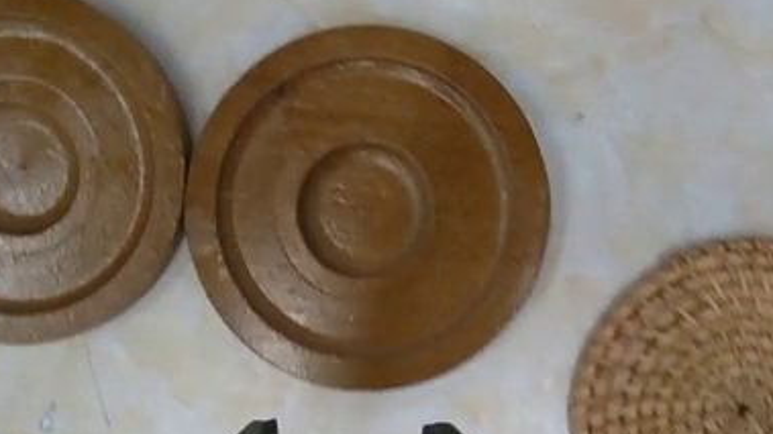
width check, the dark coaster vs 8 cm: is it wider
Answer yes or no. Yes.
What distance separates the dark coaster from the camera? I need it in centimetres. Round it. 24
